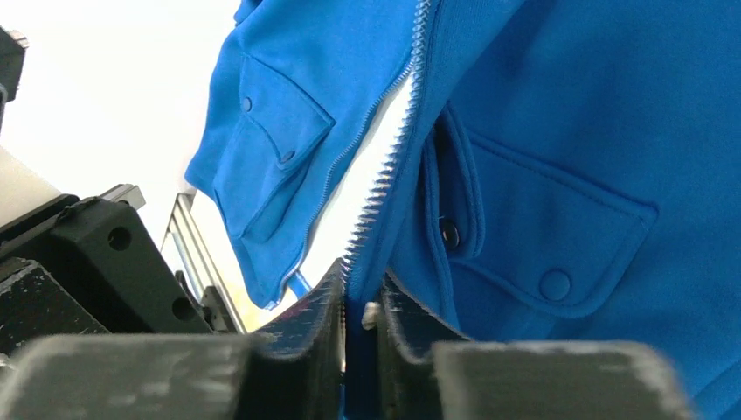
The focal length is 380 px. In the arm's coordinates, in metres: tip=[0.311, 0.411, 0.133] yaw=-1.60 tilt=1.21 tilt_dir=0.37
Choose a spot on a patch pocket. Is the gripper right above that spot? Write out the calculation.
Patch pocket: at (542, 237)
Where the gripper would land: (430, 267)
Error right in the picture ≈ 0.034 m
Error up in the picture ≈ 0.017 m
Picture right, in the arm's axes = (cos(yaw), sin(yaw)) = (cos(-1.60), sin(-1.60)) = (-0.029, -1.000)
Picture up, in the arm's axes = (-sin(yaw), cos(yaw)) = (1.000, -0.029)
Move = error right · picture right + error up · picture up = 0.034 · (-0.029, -1.000) + 0.017 · (1.000, -0.029) = (0.016, -0.034) m
New position = tip + move = (0.311, 0.411) + (0.016, -0.034) = (0.327, 0.377) m
Distance to move = √(0.016² + (-0.034)²) = 0.038 m
Lined up (within 0.02 m)? 0.038 ≥ 0.02, so no
